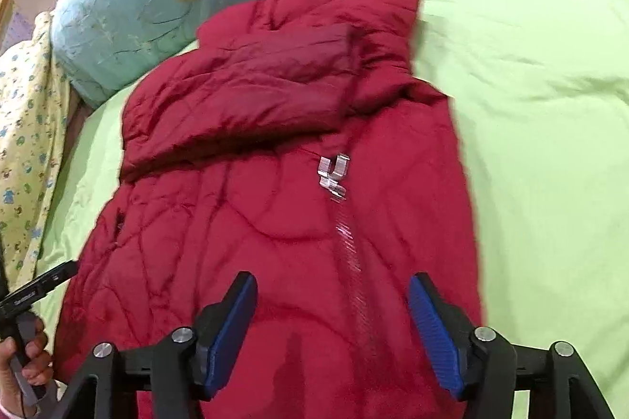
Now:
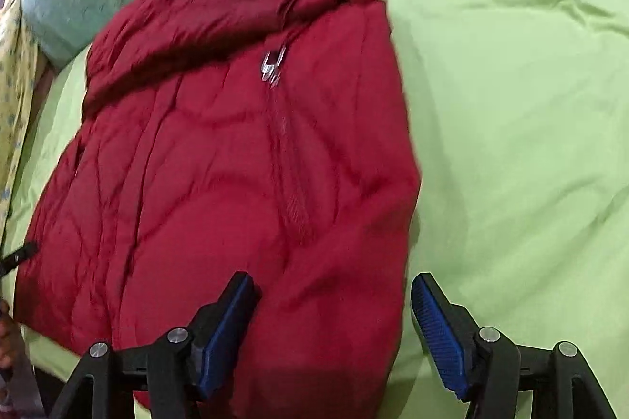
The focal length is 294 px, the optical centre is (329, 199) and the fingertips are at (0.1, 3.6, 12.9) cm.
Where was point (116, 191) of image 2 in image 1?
[166, 284]
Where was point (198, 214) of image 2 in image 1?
[263, 334]
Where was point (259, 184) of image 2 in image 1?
[329, 318]
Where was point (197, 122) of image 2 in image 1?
[251, 228]
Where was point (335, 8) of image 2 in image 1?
[396, 102]
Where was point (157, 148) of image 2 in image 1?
[209, 247]
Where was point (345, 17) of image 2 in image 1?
[407, 116]
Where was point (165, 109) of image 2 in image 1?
[214, 202]
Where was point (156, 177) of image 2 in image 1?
[210, 281]
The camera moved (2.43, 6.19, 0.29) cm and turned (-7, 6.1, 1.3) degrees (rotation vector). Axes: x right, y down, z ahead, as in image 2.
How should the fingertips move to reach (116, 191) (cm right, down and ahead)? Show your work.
Match in image 1: (166, 284)
Lens distortion: too large to triangulate
Depth by eye ≈ 22.6 cm
Right of the camera ≈ -20.3 cm
Down from the camera ≈ -0.7 cm
From the fingertips = (right, down, depth) - fingertips = (-20.3, -0.7, 22.6) - (0.1, 3.6, 12.9) = (-20.4, -4.3, 9.7) cm
If I closed now, would that point be between the fingertips? no
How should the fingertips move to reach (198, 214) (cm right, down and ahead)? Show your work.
Match in image 1: (263, 334)
Lens distortion: too large to triangulate
Depth by eye ≈ 16.3 cm
Right of the camera ≈ -7.9 cm
Down from the camera ≈ 0.9 cm
From the fingertips = (right, down, depth) - fingertips = (-7.9, 0.9, 16.3) - (0.1, 3.6, 12.9) = (-8.0, -2.7, 3.4) cm
If I closed now, would that point be between the fingertips? no
